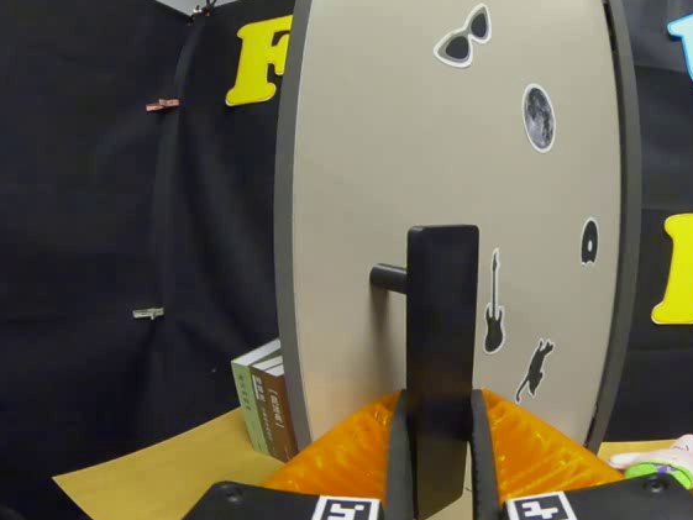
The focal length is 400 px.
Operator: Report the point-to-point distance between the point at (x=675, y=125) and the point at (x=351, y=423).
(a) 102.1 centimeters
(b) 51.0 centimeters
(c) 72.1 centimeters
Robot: a
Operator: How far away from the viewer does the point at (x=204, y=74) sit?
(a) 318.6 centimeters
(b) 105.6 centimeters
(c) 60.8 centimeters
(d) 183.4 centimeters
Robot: b
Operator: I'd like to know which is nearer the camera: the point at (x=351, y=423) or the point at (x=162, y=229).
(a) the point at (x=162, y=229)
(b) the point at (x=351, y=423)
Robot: b
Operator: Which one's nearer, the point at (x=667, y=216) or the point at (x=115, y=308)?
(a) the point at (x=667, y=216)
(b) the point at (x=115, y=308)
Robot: a
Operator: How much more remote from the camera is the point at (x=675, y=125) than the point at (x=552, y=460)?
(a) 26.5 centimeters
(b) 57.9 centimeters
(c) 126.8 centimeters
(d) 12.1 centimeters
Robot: b
